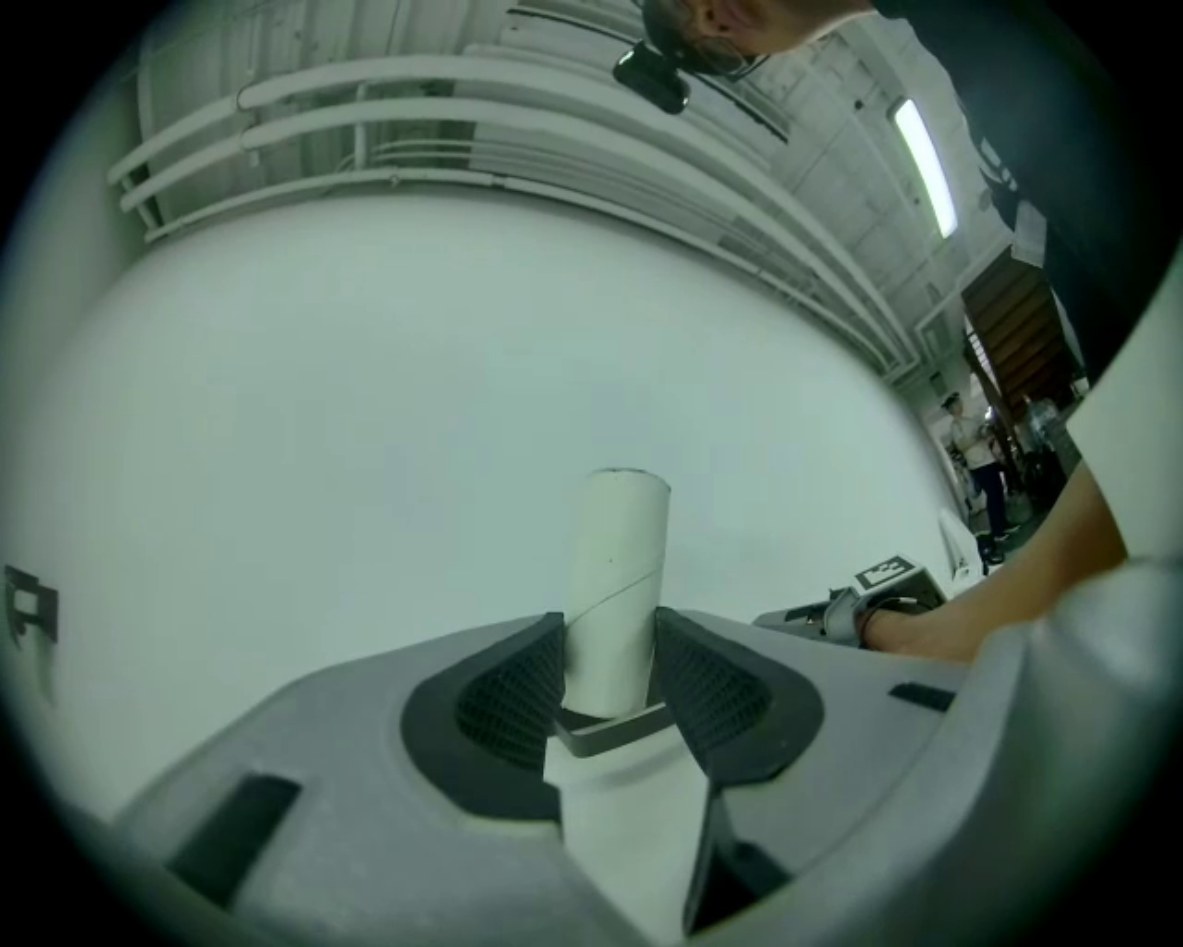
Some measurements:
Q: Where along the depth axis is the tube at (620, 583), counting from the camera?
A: 11 cm from the camera.
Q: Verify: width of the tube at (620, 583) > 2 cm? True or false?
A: True.
